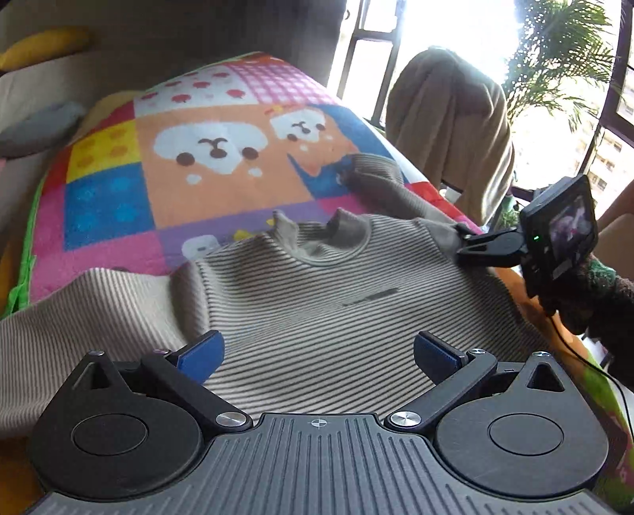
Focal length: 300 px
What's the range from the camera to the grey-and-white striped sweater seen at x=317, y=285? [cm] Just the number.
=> 24.7
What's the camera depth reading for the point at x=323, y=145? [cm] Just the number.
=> 43.9
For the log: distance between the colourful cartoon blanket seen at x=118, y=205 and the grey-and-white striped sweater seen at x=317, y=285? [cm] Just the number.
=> 21.6
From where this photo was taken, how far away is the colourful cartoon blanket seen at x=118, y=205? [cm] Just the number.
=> 25.0
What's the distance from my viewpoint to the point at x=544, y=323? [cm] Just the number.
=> 28.9
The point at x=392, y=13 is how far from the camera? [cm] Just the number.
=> 203.4
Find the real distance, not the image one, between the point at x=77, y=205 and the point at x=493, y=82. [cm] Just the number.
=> 124.1
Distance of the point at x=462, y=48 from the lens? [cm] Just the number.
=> 163.7
